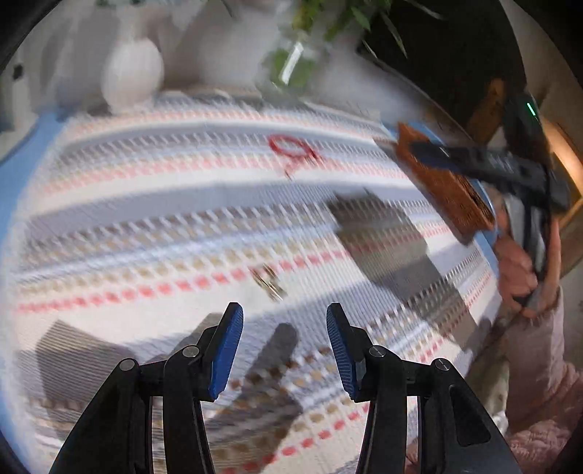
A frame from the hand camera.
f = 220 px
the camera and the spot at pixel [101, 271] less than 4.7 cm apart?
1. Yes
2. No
2
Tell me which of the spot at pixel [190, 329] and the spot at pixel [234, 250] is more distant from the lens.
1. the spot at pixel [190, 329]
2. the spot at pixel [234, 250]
2
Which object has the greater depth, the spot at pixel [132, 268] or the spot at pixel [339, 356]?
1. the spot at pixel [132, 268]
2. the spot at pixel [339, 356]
1
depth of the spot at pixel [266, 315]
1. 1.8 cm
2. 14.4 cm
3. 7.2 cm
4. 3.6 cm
2
